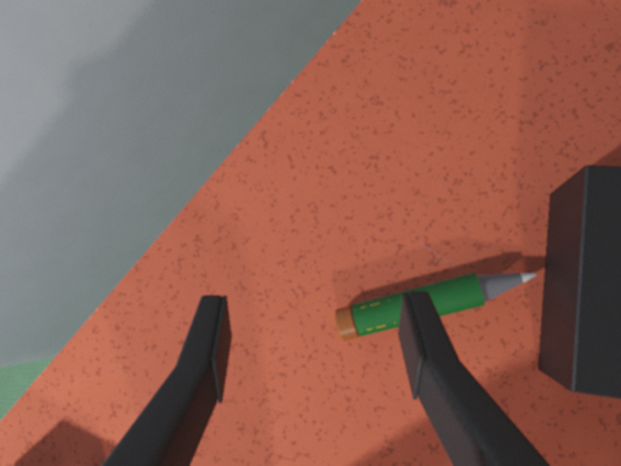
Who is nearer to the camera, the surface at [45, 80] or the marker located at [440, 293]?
The marker located at [440, 293]

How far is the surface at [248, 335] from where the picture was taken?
~10.8 inches

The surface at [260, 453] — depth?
~10.4 inches

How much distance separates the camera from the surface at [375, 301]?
~9.8 inches

